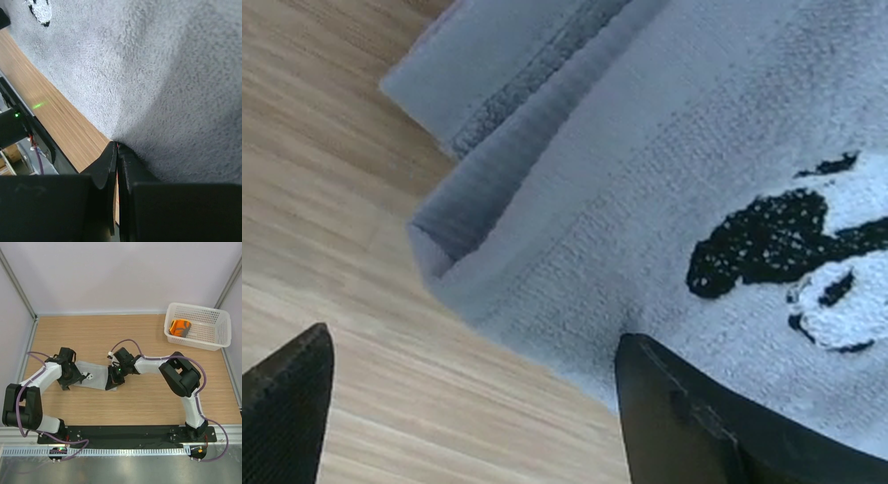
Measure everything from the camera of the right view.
Relative to the TCP, is the stitched panda at [823, 251] off to the right? Reply YES or NO. YES
In the direction the gripper is pointing, how far off is the stitched panda at [823, 251] (meters)? Approx. 0.013 meters.
